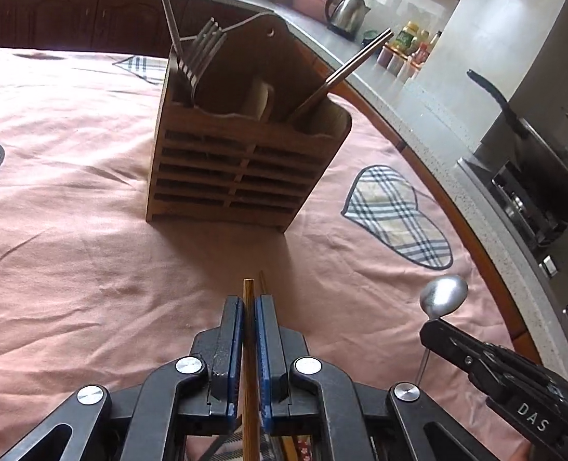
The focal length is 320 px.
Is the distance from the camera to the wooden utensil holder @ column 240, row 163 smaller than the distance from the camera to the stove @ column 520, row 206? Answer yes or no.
Yes.
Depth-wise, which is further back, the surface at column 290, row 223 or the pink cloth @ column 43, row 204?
surface at column 290, row 223
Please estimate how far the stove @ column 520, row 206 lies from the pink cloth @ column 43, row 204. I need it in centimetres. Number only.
87.0
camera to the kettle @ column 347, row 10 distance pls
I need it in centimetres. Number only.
122.3
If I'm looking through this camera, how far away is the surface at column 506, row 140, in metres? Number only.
0.746
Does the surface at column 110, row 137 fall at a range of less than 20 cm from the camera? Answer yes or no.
No.
